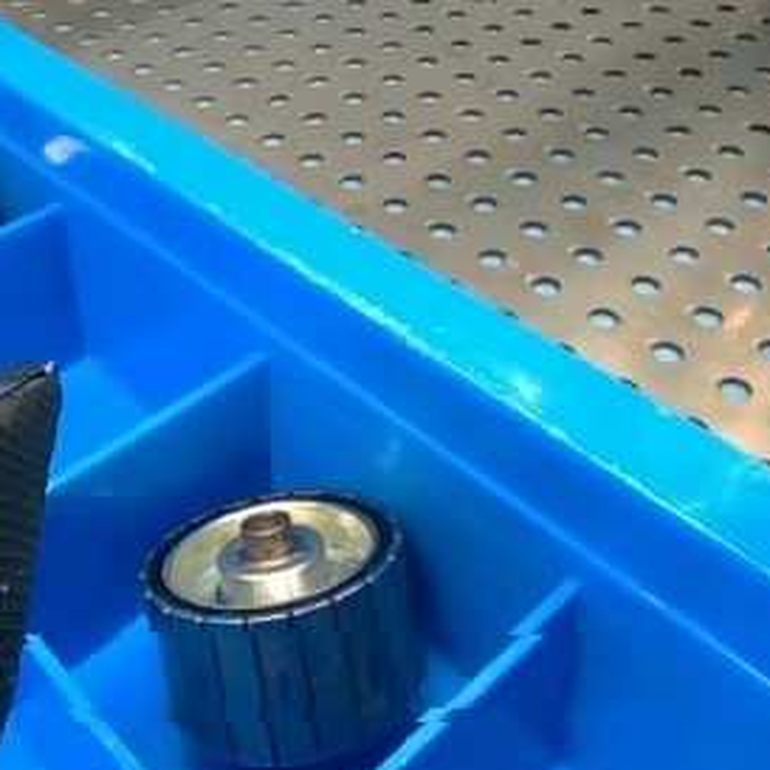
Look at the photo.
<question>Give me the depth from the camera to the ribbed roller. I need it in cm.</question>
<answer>13.8</answer>
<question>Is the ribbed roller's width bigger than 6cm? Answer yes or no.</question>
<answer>No.</answer>
